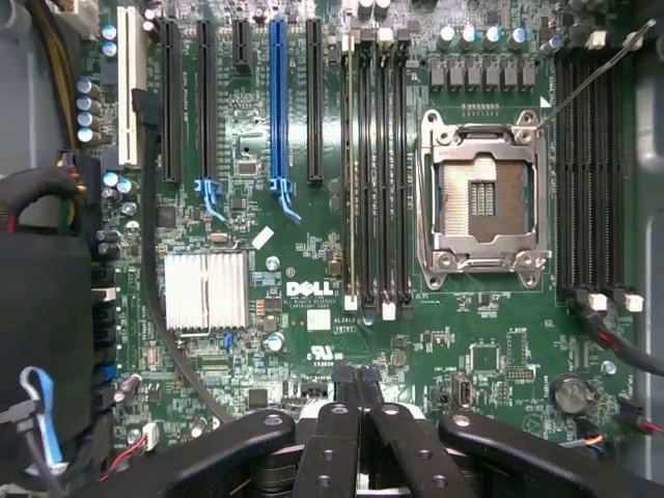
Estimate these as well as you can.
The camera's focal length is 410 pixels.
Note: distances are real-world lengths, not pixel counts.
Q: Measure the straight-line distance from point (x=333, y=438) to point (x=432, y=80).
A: Close to 20.6 centimetres.
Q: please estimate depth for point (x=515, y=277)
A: The depth is 23.7 centimetres.
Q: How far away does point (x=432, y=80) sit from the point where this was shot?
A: Approximately 23.1 centimetres.
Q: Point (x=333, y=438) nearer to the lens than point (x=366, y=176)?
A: Yep.
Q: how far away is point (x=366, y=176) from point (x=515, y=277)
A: Best guess: 10.4 centimetres.
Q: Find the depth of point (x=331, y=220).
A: It's about 23.6 centimetres away.
